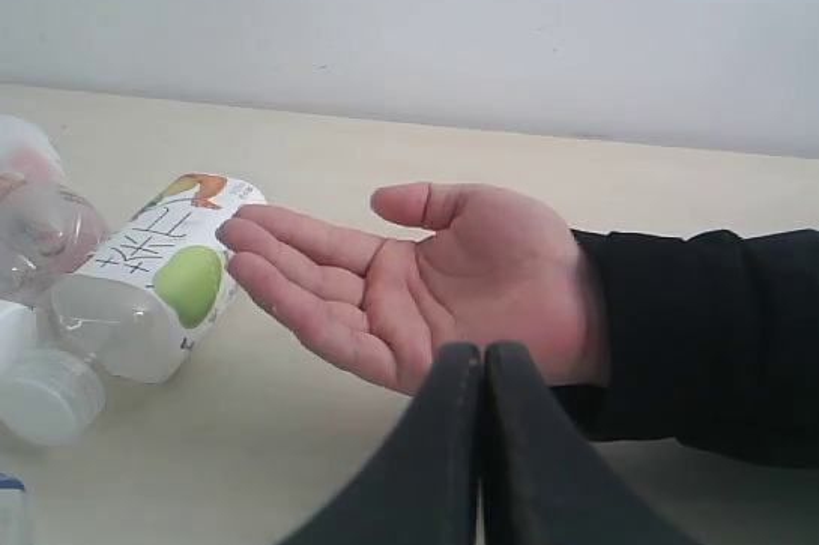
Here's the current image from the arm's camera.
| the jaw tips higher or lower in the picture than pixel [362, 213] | lower |
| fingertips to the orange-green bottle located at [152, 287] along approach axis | 212 mm |
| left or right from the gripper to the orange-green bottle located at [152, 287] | left |
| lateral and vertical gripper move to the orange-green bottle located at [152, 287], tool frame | left by 151 mm / down by 91 mm |
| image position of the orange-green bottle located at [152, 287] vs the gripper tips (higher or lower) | higher |
